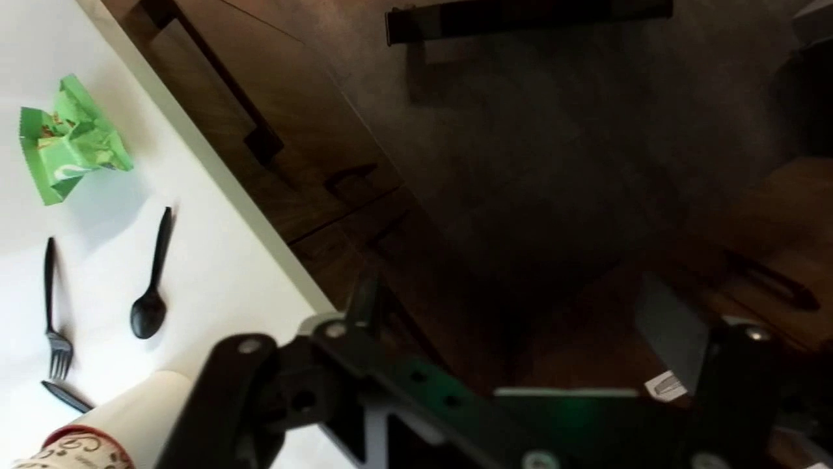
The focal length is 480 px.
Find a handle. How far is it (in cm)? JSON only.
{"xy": [166, 225], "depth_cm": 44.4}
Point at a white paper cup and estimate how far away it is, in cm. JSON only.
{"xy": [134, 421], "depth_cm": 40.0}
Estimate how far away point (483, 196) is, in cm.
125.2
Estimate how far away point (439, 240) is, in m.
1.193
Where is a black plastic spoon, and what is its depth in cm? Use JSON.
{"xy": [148, 308], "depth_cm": 45.7}
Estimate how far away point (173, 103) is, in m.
0.455
